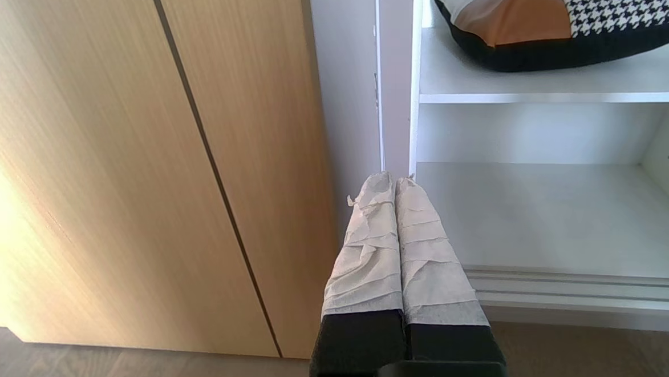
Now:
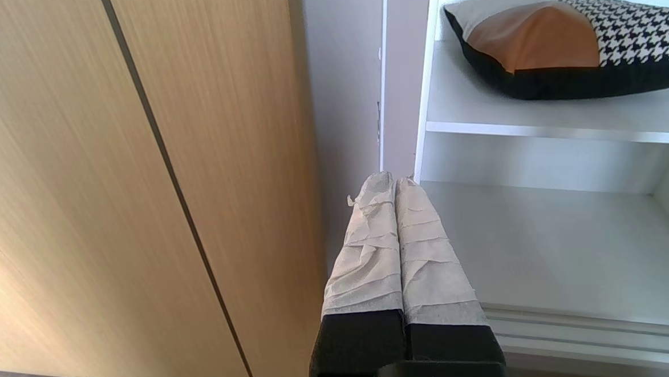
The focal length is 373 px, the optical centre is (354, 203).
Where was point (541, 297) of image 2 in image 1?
[536, 258]
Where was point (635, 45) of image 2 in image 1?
[601, 17]
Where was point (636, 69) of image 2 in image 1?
[604, 39]
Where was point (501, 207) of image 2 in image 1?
[497, 181]
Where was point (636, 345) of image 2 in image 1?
[624, 296]
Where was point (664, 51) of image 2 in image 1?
[628, 21]
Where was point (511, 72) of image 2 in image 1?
[492, 46]
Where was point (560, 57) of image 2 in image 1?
[536, 31]
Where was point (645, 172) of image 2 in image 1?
[632, 142]
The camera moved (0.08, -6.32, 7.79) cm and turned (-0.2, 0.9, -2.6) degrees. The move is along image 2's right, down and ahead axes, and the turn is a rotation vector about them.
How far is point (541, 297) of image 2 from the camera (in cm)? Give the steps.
Match in image 1: (536, 258)
Lens distortion: small
With the camera's turn undone = (536, 258) rotated by (0.2, -0.9, 2.6) degrees = (526, 264)
Shift in y = 264 - 297 = -33 px
Pixels from centre = 264 - 203 = 61 px
Depth = (focal length * move down - pixels from centre * move ahead) / shift = (373 * (-6.32) - 61 * 7.79) / (-33) = (-2357.36 - 475.19) / (-33) = -2832.55 / (-33) = 85.8 cm
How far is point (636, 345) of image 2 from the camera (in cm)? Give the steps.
Match in image 1: (624, 296)
Lens distortion: small
With the camera's turn undone = (624, 296) rotated by (0.2, -0.9, 2.6) degrees = (611, 305)
Shift in y = 305 - 345 = -40 px
Pixels from centre = 305 - 203 = 102 px
Depth = (focal length * move down - pixels from centre * move ahead) / shift = (373 * (-6.32) - 102 * 7.79) / (-40) = (-2357.36 - 794.58) / (-40) = -3151.94 / (-40) = 78.8 cm
